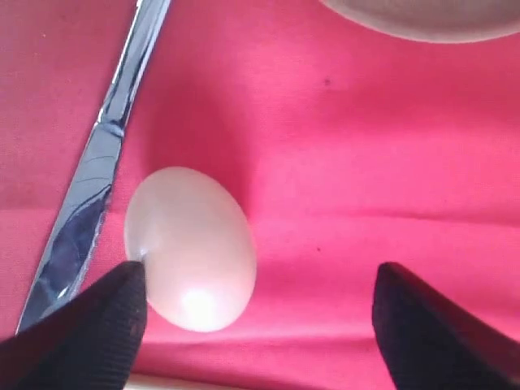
The fingertips will meet the egg at x=190, y=249 after a gripper-frame move of 23 mm to the left, 8 mm up and 11 mm forward.
In the gripper's frame, the knife at x=97, y=171 sits relative to its pointing line, up or down, at 23 mm up.
Only counting the approach direction, the knife at x=97, y=171 is forward of the fingertip plane by 43 mm.
The lateral correction needed for the knife at x=97, y=171 is to the left.
